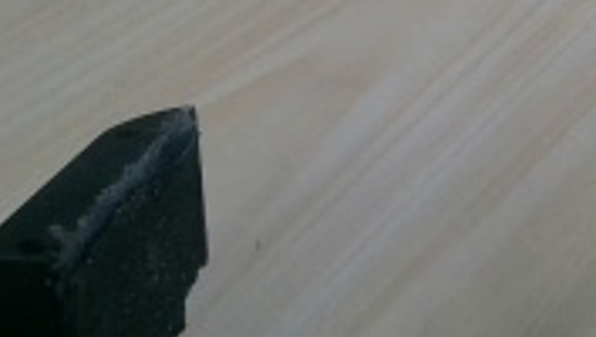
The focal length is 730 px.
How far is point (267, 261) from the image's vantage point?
177 mm

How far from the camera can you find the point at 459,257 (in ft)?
0.565

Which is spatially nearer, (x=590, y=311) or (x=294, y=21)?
(x=590, y=311)

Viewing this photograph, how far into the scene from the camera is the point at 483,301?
166 millimetres

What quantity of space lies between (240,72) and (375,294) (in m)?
0.075

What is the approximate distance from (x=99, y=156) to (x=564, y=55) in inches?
6.09

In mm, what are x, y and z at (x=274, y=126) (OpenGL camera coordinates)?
(-5, 11, -197)

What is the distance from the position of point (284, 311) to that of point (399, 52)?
0.266 feet

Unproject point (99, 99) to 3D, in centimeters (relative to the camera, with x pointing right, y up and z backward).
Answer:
(-5.3, 1.9, -20.8)

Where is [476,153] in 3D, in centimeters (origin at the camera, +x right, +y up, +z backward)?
(4.7, 0.4, -18.7)

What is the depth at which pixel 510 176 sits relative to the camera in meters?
0.182

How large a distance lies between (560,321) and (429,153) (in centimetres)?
5.3

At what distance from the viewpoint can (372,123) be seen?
19.5cm

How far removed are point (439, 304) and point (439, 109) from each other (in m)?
0.055

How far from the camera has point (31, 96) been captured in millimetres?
211

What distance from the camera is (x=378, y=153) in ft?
0.622

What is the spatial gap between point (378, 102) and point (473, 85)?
0.088ft

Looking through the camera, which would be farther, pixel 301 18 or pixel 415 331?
pixel 301 18

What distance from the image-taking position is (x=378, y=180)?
0.185 meters

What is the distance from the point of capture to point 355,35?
212mm
